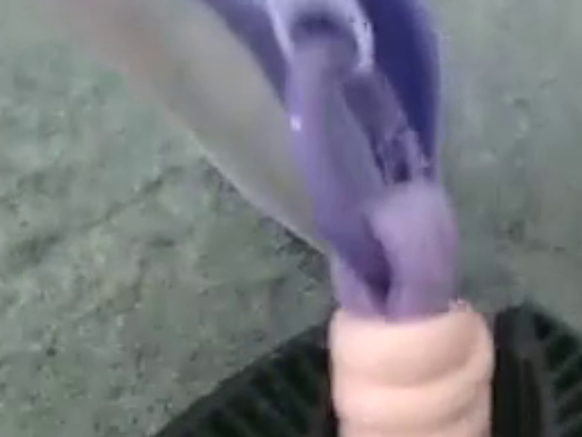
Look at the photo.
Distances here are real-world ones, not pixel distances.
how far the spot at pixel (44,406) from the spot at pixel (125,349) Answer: 22 millimetres
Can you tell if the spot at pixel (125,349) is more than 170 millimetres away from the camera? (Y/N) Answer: Y
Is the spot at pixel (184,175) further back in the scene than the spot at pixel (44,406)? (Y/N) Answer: Y
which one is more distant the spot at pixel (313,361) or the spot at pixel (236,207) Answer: the spot at pixel (236,207)
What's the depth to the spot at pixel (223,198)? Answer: 304 millimetres
